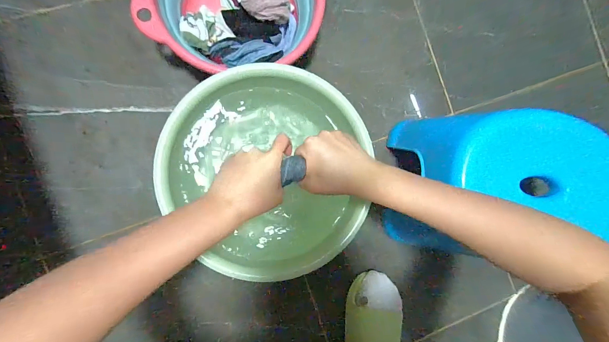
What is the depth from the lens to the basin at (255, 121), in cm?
45.9
